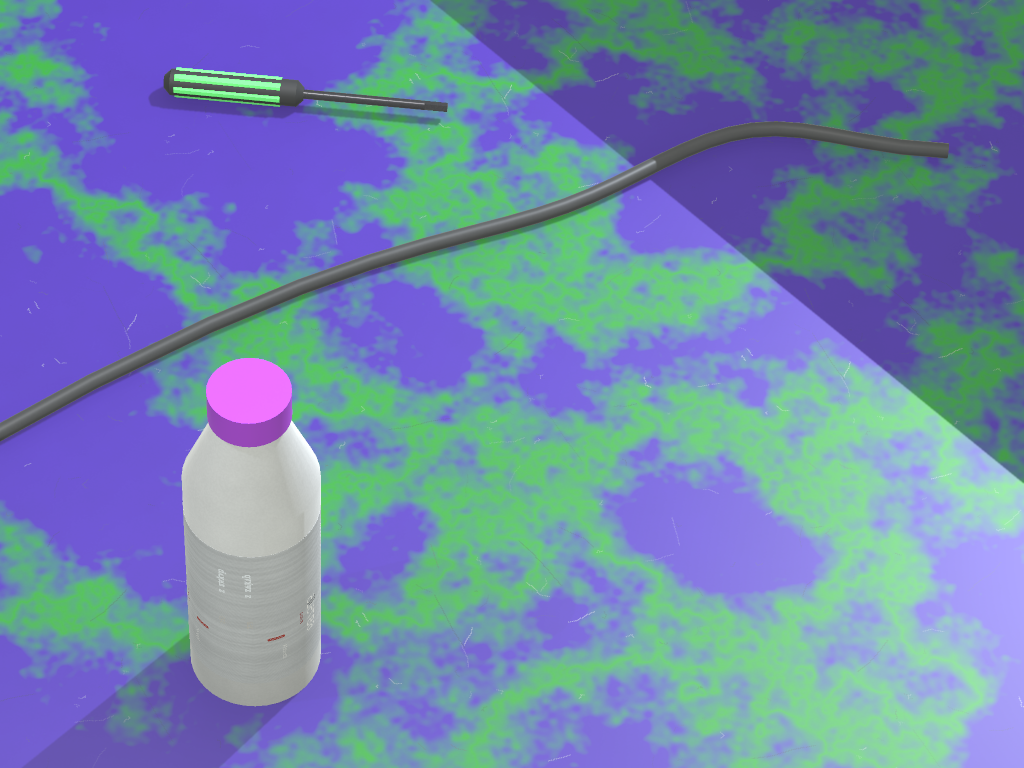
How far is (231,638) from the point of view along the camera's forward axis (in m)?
1.288

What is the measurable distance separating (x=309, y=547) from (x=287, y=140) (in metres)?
0.299

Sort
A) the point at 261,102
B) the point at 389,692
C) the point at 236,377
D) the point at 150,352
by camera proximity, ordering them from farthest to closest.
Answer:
the point at 261,102 → the point at 150,352 → the point at 389,692 → the point at 236,377

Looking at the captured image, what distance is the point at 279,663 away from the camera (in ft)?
4.273

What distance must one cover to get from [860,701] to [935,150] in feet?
0.962

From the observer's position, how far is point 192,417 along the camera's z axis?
1.409m

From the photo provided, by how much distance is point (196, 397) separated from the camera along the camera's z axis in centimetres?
141.6

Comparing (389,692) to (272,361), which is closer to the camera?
(389,692)

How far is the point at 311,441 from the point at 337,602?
0.267 ft

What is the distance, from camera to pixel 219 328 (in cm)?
143.7

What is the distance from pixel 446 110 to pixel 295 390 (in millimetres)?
167

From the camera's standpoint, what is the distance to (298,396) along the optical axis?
1419 mm

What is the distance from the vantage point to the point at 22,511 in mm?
1375

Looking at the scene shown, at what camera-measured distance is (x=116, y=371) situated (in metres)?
1.416

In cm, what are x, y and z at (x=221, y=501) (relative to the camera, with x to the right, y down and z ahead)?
(-10.3, 4.2, 123.3)

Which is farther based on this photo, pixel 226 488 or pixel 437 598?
pixel 437 598

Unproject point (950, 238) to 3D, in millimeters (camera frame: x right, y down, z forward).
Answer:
(188, -62, 1490)

